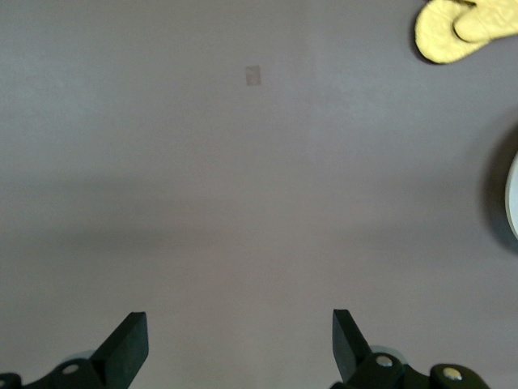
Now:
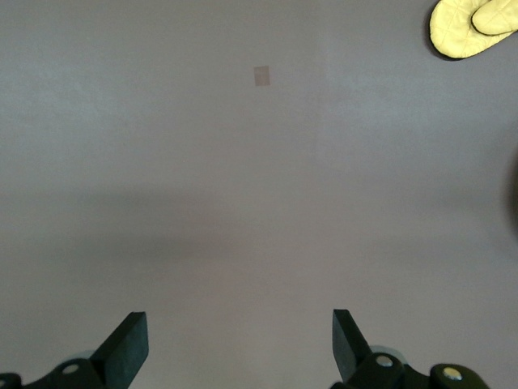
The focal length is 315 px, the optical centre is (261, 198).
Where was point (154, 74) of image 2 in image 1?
[141, 71]
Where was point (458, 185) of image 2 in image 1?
[439, 183]
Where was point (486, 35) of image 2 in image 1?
[467, 41]
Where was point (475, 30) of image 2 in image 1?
[457, 36]
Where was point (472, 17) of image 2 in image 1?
[454, 24]
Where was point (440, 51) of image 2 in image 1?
[425, 55]
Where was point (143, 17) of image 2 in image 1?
[130, 12]
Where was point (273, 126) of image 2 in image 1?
[264, 127]
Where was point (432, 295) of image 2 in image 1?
[414, 288]
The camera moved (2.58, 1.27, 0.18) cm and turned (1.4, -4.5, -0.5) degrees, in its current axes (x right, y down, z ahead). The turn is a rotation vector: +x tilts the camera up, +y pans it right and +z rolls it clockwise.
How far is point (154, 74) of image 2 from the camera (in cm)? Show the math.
Same point in image 1: (141, 71)
Lens distortion: small
With the camera's turn undone = (141, 71) rotated by (-1.4, 4.5, 0.5) degrees = (171, 82)
Disparity in x = 171 - 154 = 17 px
Pixels from centre = 171 - 261 = -90 px
Depth = (focal length · move right - pixels from centre · move ahead) / disparity = (315 · 2.58 - (-90) · 0.18) / 17 = (812.7 - (-16.2)) / 17 = 828.9 / 17 = 48.8 cm
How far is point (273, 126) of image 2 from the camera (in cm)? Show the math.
Same point in image 1: (264, 127)
Lens distortion: small
With the camera's turn undone = (264, 127) rotated by (-1.4, 4.5, 0.5) degrees = (289, 135)
Disparity in x = 289 - 273 = 16 px
Pixels from centre = 289 - 261 = 28 px
Depth = (focal length · move right - pixels from centre · move ahead) / disparity = (315 · 2.58 - 28 · 0.18) / 16 = (812.7 - 5.04) / 16 = 807.66 / 16 = 50.5 cm
